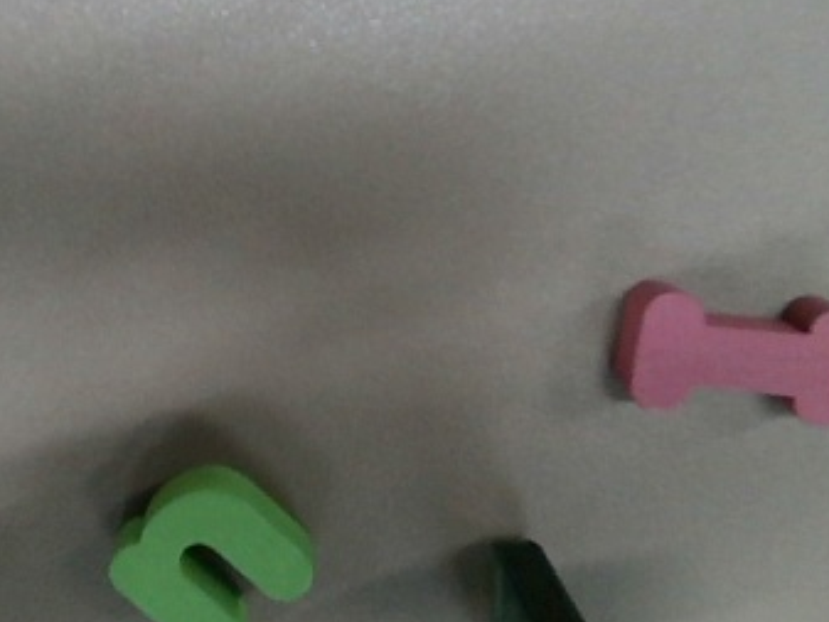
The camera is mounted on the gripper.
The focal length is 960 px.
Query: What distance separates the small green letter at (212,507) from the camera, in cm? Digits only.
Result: 13.4
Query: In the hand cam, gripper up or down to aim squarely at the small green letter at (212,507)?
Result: up
